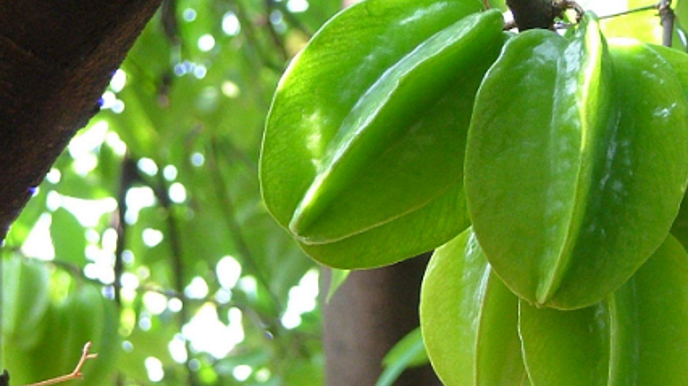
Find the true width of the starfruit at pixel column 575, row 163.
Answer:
about 7.6 cm
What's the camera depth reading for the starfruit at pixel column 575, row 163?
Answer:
about 53.9 cm
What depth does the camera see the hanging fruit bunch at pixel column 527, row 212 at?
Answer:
about 53.7 cm
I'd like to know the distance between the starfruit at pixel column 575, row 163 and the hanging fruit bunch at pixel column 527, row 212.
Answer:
about 2.3 cm
